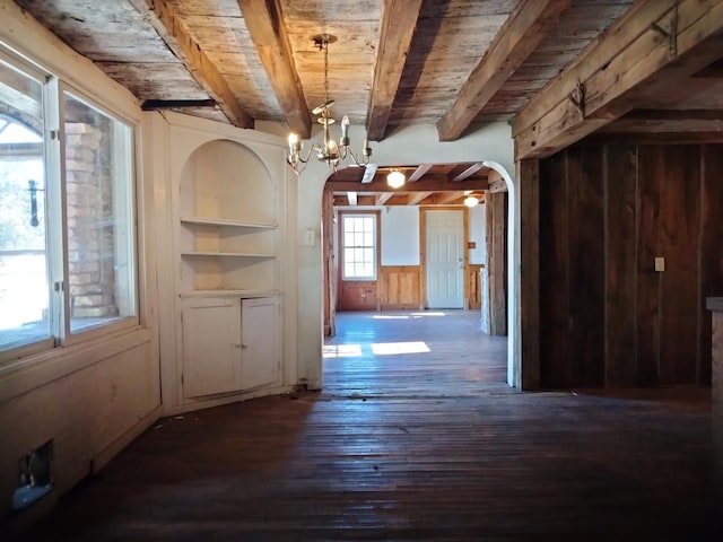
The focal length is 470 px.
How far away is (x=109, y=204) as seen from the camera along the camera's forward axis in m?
3.03

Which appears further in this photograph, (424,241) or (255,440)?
(424,241)

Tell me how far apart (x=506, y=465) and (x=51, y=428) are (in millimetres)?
2360

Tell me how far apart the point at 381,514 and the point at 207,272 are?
260 centimetres

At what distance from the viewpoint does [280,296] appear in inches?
160

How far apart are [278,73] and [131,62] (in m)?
0.83

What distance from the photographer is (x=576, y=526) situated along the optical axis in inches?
81.0

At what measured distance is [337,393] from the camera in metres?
4.07

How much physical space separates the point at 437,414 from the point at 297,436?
1074 mm

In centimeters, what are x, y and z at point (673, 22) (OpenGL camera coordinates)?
(132, 105, -198)

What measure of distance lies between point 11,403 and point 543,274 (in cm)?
383

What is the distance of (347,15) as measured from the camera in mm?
2314

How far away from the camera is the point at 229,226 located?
4.04 meters

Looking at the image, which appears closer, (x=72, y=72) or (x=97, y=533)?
(x=97, y=533)

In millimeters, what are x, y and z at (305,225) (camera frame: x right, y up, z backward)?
(-493, 404, -4129)

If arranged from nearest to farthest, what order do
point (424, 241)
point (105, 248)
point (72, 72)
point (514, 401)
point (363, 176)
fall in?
point (72, 72) → point (105, 248) → point (514, 401) → point (363, 176) → point (424, 241)

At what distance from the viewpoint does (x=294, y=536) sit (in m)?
2.00

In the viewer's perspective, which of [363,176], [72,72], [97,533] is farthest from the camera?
[363,176]

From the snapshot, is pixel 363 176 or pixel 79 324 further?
pixel 363 176

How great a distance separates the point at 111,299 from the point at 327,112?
6.07ft

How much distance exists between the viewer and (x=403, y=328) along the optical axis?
7766 mm

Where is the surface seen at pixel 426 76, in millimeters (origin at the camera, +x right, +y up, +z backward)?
(429, 1288, -3094)

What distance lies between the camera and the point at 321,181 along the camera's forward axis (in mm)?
4145
